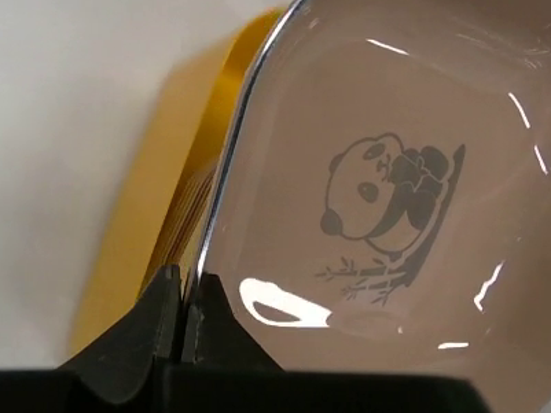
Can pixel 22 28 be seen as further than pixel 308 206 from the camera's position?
Yes

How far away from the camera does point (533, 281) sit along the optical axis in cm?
23.5

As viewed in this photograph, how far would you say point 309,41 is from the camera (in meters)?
0.180

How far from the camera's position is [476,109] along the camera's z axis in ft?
0.708

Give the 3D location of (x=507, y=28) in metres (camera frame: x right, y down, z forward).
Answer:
(0.081, -0.063, 0.201)

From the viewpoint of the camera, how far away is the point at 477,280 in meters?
0.236

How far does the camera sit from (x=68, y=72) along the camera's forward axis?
35.1 cm

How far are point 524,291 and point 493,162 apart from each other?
0.056 meters

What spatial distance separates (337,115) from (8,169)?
0.241m

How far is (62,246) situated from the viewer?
359 mm

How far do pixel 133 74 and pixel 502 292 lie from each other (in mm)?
274

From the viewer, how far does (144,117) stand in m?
0.385

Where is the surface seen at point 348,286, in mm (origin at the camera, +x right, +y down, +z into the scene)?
(27, 30, 208)

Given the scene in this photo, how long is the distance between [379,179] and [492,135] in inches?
2.07

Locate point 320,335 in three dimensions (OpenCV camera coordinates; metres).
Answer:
(0.017, 0.049, 0.206)

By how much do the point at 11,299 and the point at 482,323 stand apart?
0.285 meters

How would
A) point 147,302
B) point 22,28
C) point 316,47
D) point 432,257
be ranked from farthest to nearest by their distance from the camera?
point 22,28, point 432,257, point 316,47, point 147,302

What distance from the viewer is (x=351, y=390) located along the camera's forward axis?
3.4cm

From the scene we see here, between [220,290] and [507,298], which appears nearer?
[220,290]

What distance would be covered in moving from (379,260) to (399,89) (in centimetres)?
6.3

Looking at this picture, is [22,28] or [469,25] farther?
[22,28]

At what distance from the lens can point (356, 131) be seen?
0.644 ft

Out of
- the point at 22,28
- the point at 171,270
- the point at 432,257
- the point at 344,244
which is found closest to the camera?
the point at 171,270
